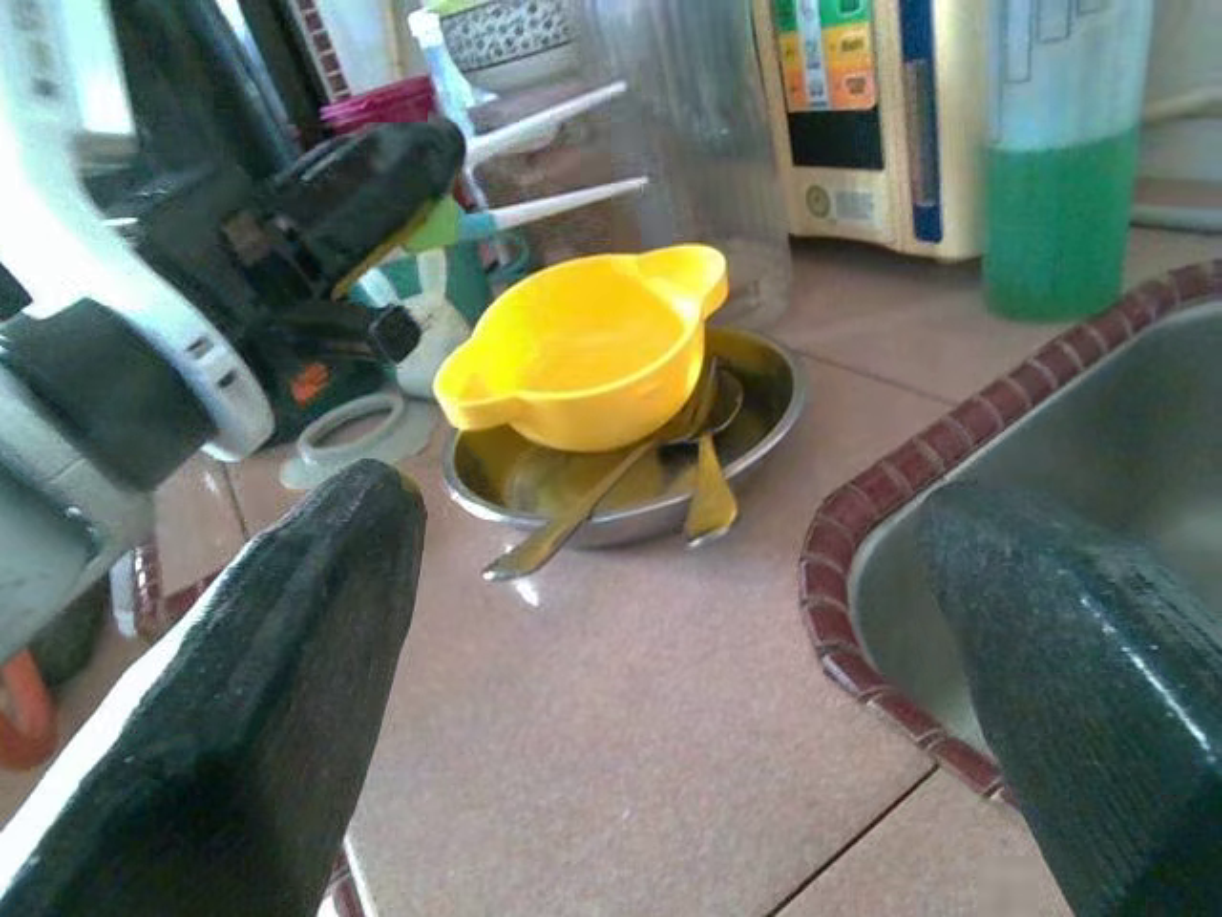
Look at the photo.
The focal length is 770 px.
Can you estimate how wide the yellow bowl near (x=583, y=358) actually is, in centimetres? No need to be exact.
About 11cm across.
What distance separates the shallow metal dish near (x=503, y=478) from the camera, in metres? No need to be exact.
0.34m, roughly.
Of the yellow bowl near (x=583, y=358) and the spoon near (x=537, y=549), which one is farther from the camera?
The yellow bowl sits farther back.
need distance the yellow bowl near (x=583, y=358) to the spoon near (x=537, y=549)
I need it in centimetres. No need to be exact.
Around 12cm.
